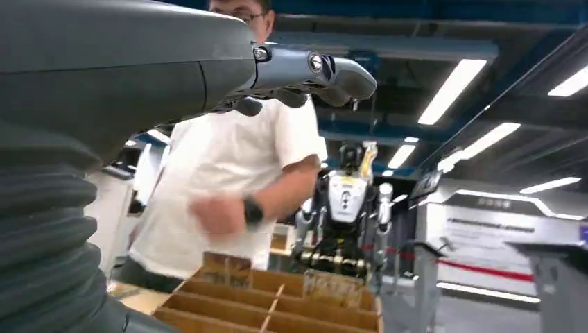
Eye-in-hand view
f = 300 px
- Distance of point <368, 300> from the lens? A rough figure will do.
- Roughly 29 cm.
